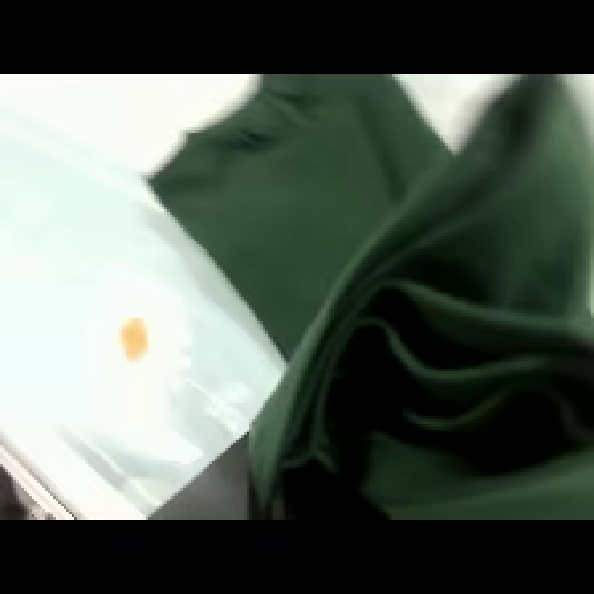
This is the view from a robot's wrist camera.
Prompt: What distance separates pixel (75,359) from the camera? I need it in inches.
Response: That's 23.3 in.

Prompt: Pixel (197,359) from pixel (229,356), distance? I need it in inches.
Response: Roughly 1.3 in in a straight line.

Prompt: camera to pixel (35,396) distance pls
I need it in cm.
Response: That's 62.7 cm.

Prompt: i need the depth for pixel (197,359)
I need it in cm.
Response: 50.6 cm.

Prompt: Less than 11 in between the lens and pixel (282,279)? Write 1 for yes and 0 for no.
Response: 0

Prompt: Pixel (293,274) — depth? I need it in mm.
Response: I'd estimate 465 mm.

